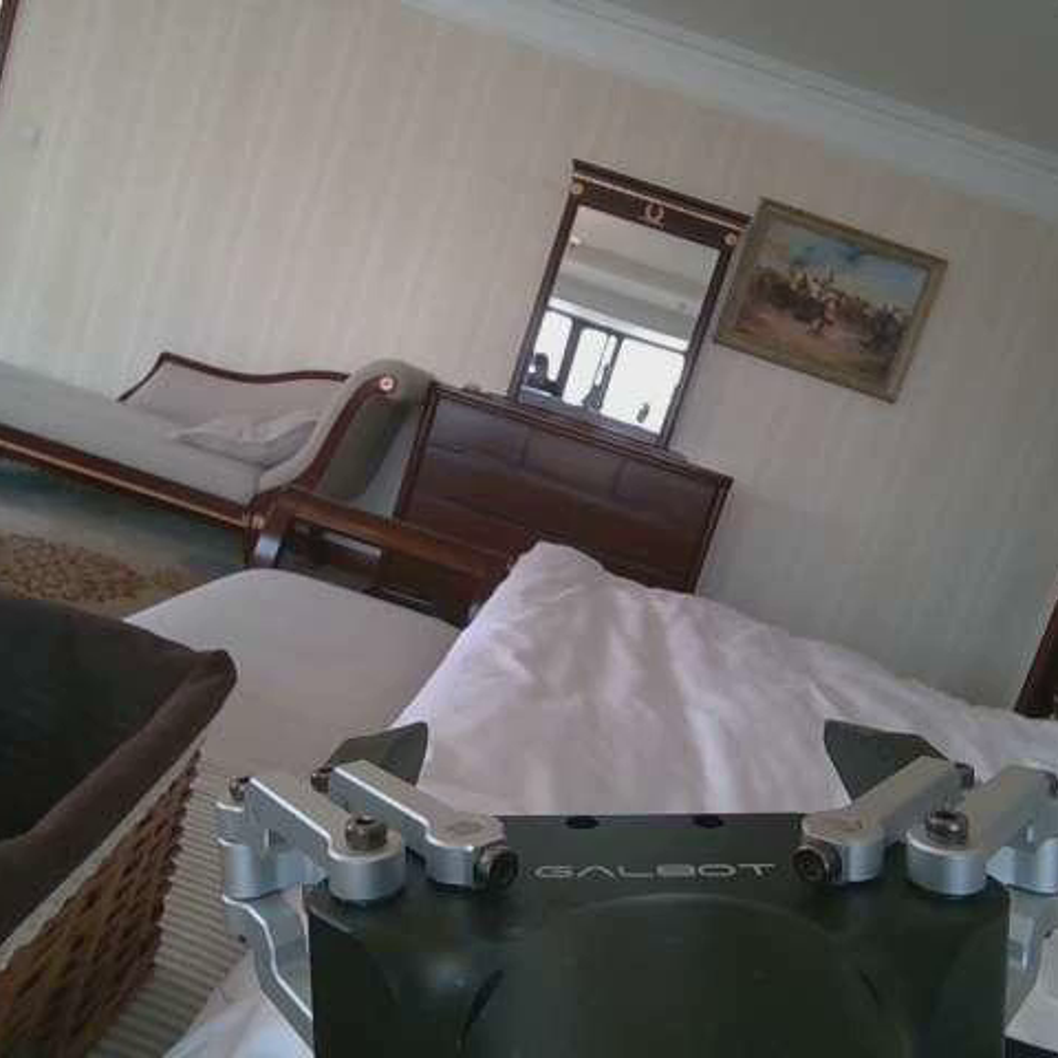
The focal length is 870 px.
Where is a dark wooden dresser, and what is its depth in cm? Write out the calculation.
Location: (505, 474)
Opposite edges: (416, 447), (709, 543)
Size in the image = √((709 − 416)² + (543 − 447)²) = 308 px
True size ≈ 111.1 cm
Distance from the camera = focal length × true size ÷ size in the image = 870 × 111.1 ÷ 308 = 313.8 cm
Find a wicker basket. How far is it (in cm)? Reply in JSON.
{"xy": [51, 1003], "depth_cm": 40.4}
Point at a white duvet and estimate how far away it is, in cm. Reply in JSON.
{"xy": [600, 693], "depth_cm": 87.8}
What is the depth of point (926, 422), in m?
3.58
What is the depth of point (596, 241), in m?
3.46
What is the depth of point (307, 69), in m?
3.42
